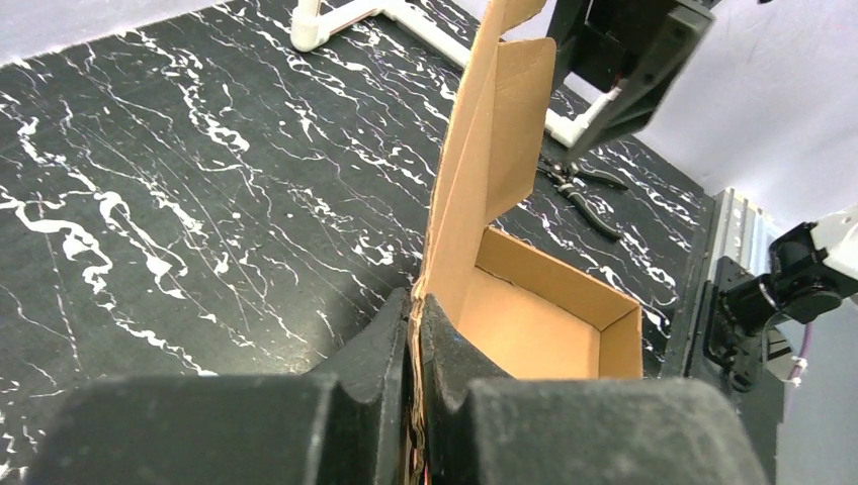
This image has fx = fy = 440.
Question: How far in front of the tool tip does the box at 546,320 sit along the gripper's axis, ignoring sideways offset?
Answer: 15.3 centimeters

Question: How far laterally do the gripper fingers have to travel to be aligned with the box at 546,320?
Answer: right 13.5 centimeters

